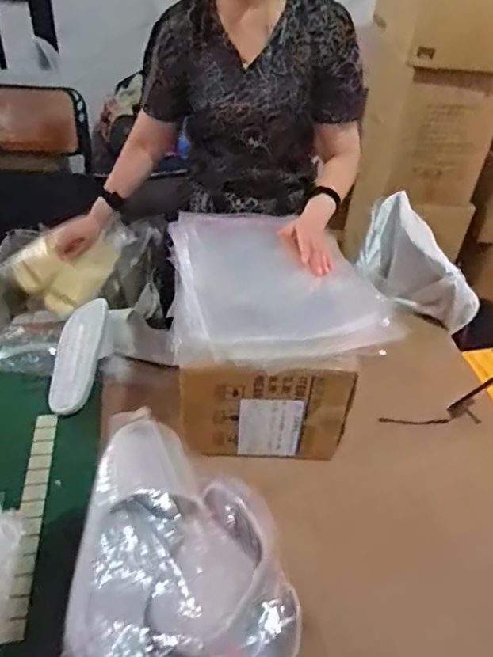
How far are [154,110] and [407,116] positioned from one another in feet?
3.301

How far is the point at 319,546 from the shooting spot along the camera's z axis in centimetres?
106.5

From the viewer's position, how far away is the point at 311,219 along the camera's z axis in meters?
1.040

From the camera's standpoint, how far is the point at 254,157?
109.7 centimetres

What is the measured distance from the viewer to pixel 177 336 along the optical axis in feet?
2.628

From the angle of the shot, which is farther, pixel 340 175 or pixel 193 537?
pixel 340 175

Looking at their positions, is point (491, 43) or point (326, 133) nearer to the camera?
point (326, 133)

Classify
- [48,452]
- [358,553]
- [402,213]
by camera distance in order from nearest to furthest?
[48,452]
[358,553]
[402,213]

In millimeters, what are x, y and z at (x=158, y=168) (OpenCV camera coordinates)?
(-203, -367, 1193)

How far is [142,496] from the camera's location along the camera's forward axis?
1.799 feet

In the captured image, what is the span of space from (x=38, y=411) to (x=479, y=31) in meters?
1.589

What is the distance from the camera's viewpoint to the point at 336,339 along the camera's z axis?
0.793 metres

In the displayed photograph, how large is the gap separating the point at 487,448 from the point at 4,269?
1144 millimetres

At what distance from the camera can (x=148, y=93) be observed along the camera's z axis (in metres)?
1.122

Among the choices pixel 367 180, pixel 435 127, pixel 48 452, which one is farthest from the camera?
pixel 367 180

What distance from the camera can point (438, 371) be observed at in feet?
3.642

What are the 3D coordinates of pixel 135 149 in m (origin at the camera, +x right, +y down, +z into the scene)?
(-0.252, -0.409, 1.183)

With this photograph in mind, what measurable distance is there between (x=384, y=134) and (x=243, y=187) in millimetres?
929

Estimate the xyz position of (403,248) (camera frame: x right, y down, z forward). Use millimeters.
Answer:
(369, -188, 1217)

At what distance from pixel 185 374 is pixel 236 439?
189 millimetres

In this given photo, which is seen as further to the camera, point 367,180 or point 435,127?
point 367,180

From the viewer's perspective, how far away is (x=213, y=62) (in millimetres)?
1019

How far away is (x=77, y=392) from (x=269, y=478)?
1.487 ft
